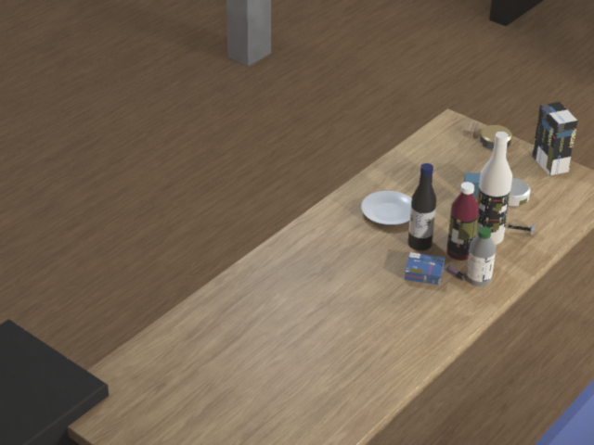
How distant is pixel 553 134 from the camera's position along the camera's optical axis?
3.228 meters

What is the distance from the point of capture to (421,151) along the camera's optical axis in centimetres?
337.9

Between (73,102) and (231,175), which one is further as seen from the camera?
(73,102)

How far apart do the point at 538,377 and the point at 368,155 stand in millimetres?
1318

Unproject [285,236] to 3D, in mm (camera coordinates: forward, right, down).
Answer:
(3075, -29, 36)

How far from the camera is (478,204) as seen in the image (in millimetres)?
3015

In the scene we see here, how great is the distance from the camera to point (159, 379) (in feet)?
8.778

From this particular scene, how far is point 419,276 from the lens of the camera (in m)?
2.933

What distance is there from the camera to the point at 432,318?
9.326 feet

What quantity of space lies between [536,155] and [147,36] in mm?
2700

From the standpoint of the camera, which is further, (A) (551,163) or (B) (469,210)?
(A) (551,163)

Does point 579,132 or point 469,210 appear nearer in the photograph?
point 469,210

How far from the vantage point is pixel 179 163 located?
481.0 centimetres

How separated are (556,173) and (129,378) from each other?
1.310m

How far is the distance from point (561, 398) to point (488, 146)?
0.928m

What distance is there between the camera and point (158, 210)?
456.8 centimetres

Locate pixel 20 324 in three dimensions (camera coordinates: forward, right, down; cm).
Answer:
(406.8, -90.6, 33.7)
